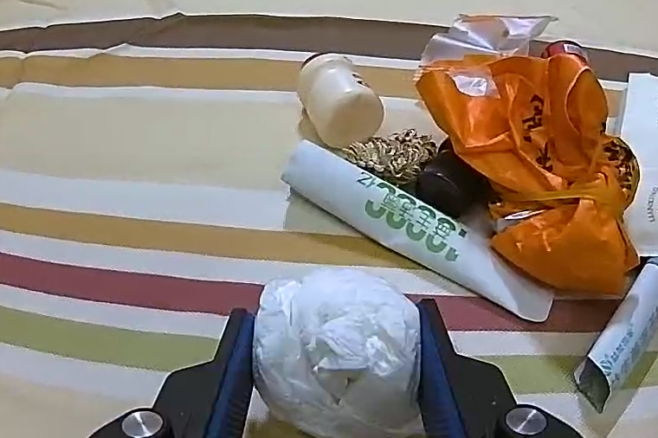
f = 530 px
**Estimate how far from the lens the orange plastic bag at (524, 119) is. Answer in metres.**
0.153 metres

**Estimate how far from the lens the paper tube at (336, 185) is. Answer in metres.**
0.167 metres

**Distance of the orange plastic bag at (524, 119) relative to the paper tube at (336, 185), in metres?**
0.062 metres

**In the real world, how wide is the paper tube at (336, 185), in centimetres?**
1.7 centimetres

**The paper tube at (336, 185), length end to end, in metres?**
0.094 metres

